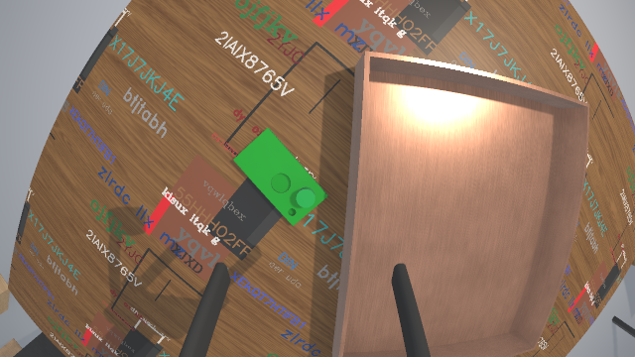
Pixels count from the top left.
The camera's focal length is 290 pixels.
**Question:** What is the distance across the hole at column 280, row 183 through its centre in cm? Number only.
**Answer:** 2.1

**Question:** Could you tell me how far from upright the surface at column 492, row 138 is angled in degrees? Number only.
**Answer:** 90

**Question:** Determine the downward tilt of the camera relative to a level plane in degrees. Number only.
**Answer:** 82

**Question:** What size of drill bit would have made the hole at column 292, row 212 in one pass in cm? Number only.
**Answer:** 0.8

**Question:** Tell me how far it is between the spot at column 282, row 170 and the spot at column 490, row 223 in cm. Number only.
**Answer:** 26.1

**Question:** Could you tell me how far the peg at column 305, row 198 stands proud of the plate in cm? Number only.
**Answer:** 1.2

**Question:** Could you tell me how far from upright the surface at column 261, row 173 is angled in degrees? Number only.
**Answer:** 90

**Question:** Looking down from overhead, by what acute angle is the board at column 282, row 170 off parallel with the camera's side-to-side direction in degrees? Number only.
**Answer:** 49

